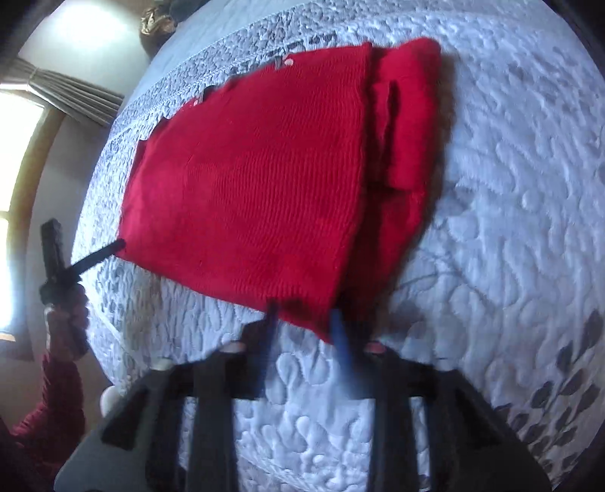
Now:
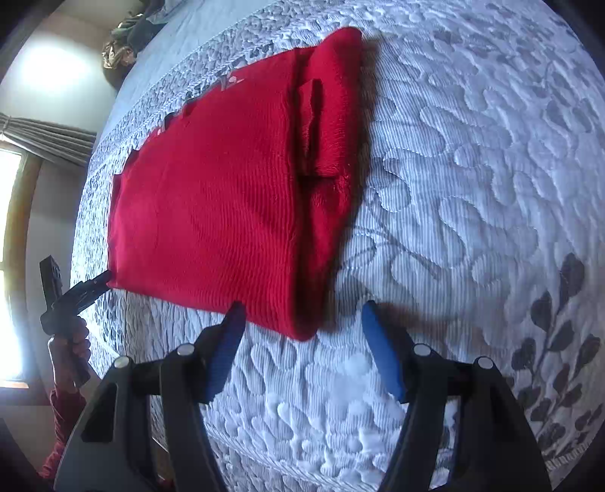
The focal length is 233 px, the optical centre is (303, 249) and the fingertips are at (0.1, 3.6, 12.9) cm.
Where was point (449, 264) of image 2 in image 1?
[504, 304]
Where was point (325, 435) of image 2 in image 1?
[343, 453]
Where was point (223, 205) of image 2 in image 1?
[267, 193]
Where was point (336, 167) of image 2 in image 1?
[411, 180]
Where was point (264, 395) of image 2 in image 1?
[284, 406]
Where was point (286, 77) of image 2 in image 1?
[356, 71]
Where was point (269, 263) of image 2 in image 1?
[315, 263]
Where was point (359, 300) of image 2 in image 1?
[412, 326]
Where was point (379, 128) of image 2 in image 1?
[454, 151]
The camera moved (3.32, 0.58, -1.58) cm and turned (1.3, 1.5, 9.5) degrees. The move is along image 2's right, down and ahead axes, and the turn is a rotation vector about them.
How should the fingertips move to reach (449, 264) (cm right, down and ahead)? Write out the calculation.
Match in image 1: (504, 304)
Lens distortion: too large to triangulate
Depth: about 11.2 cm
Right of the camera: about 8.1 cm
Down from the camera: about 0.9 cm
From the fingertips = (right, down, depth) - fingertips = (8.1, 0.9, 11.2) - (0.1, 3.6, 12.9) = (8.0, -2.7, -1.7) cm
If I closed now, would that point be between the fingertips? no
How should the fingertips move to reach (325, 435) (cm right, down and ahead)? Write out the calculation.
Match in image 1: (343, 453)
Lens distortion: too large to triangulate
Depth: about 13.1 cm
Right of the camera: about 1.6 cm
Down from the camera: about 13.7 cm
From the fingertips = (right, down, depth) - fingertips = (1.6, 13.7, 13.1) - (0.1, 3.6, 12.9) = (1.5, 10.1, 0.2) cm
If I closed now, would that point be between the fingertips? no
